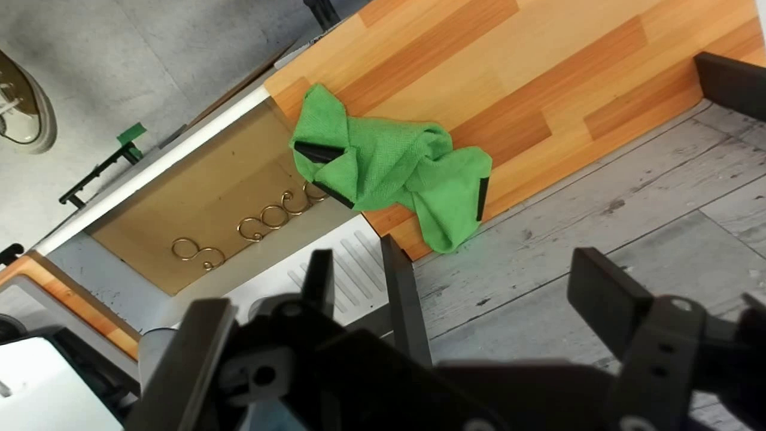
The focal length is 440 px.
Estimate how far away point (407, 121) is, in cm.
41.8
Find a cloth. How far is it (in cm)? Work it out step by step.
Position in the image: (389, 162)
Endpoints: (299, 118), (483, 211)
Apparent size = sqrt((483 - 299)**2 + (211 - 118)**2) = 206 px
Physical size ~ 20.2 cm
Distance = focal length * physical size / apparent size = 440 * 20.2 / 206 = 43.1 cm
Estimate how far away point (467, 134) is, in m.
0.425
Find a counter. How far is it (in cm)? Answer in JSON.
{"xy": [574, 54], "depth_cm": 39.3}
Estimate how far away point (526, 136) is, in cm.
42.8
